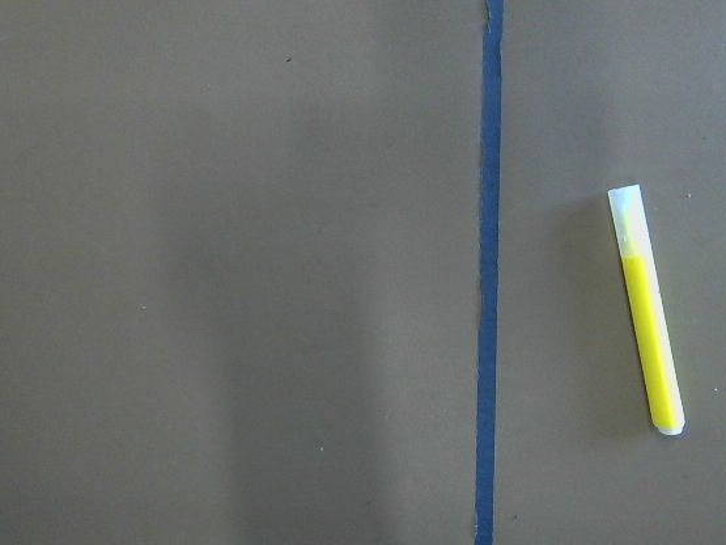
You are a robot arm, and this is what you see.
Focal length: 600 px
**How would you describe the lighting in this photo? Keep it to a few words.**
Dim and uneven, with soft shadows.

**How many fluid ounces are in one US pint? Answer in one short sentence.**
There are 16 US fluid ounces in one US pint.

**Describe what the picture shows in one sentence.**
A yellow marker with a pale, translucent cap lies on a plain grey-brown surface, to the right of a strip of blue tape.

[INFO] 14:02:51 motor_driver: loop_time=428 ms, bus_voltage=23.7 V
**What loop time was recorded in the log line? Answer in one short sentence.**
The log line recorded a loop time of 428 ms.

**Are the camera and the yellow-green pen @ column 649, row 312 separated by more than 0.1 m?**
Yes.

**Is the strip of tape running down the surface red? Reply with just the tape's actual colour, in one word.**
Blue

